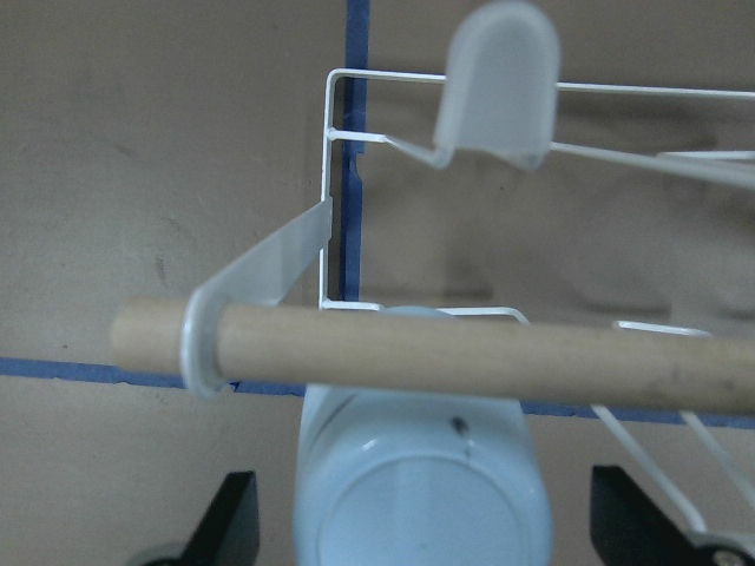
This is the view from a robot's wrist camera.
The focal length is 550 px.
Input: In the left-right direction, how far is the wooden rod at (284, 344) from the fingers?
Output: 0.027 metres left.
